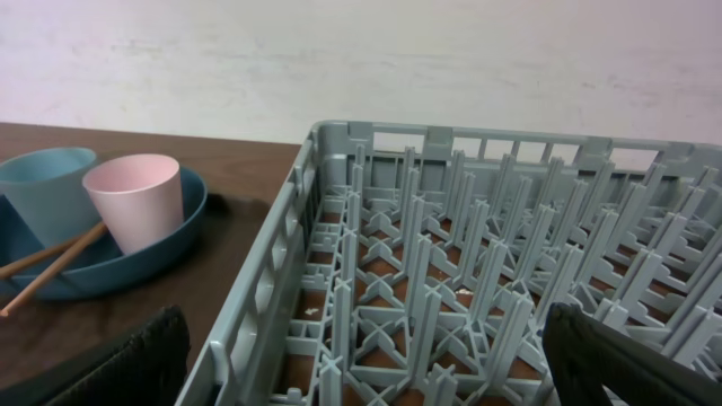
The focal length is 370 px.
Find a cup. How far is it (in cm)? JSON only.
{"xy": [147, 170], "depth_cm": 35.4}
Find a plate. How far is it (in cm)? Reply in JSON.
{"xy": [104, 271], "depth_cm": 28.3}
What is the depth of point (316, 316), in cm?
30.8
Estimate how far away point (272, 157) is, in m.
0.578
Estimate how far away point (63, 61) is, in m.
0.596
